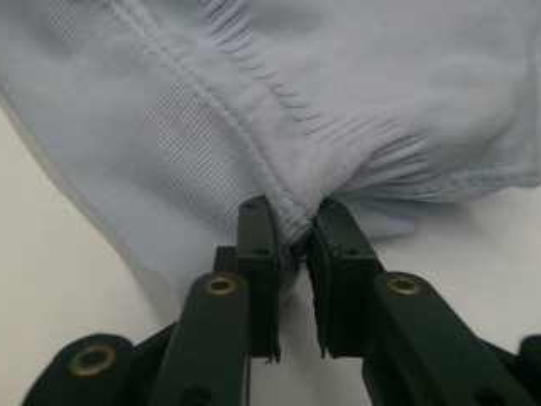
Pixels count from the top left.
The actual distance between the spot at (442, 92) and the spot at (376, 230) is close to 4.9cm.
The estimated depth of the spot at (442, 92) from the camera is 11.9cm.
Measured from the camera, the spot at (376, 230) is 12.6cm away.
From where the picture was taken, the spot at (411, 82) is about 12.8cm away.
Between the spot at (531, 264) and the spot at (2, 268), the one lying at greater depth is the spot at (531, 264).
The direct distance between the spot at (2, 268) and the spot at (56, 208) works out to 2.4cm.
